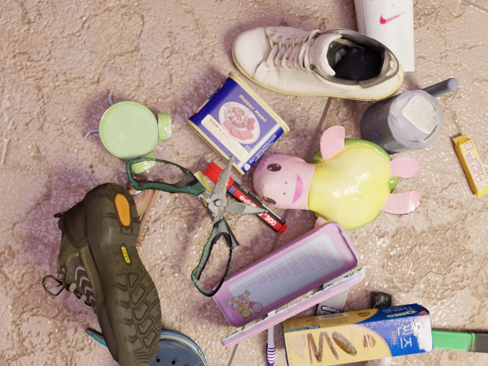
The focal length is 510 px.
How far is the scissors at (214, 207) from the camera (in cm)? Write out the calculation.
Edge pixels: (129, 159), (214, 294)
Real span across the line of sight ~ 21.9 cm
Apparent span = sqrt((214 - 129)**2 + (294 - 159)**2) = 160 px
Distance = focal length * real span / apparent span = 510 * 21.9 / 160 = 69.8 cm
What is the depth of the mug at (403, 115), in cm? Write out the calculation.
Edge pixels: (362, 116), (458, 87)
Real span across the line of sight ~ 14.2 cm
Apparent span = sqrt((458 - 362)**2 + (116 - 87)**2) = 100 px
Distance = focal length * real span / apparent span = 510 * 14.2 / 100 = 72.4 cm
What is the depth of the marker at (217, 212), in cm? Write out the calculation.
Edge pixels: (222, 169), (230, 256)
Real span across the line of sight ~ 12.7 cm
Apparent span = sqrt((230 - 222)**2 + (256 - 169)**2) = 87 px
Distance = focal length * real span / apparent span = 510 * 12.7 / 87 = 74.4 cm
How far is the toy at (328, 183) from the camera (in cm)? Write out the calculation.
Edge pixels: (273, 154), (406, 214)
Real span across the line of sight ~ 20.7 cm
Apparent span = sqrt((406 - 273)**2 + (214 - 154)**2) = 146 px
Distance = focal length * real span / apparent span = 510 * 20.7 / 146 = 72.3 cm
